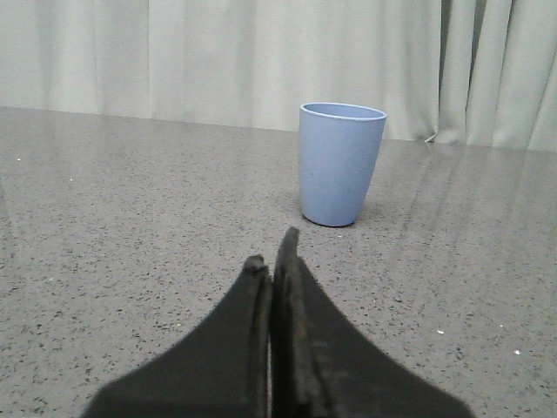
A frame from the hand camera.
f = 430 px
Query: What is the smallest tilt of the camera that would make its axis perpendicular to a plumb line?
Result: 22 degrees
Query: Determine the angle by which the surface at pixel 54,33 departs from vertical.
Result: 2 degrees
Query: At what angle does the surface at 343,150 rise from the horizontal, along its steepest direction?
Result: 83 degrees
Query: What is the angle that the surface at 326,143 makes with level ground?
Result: 84 degrees
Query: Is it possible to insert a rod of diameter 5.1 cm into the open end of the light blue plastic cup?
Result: yes
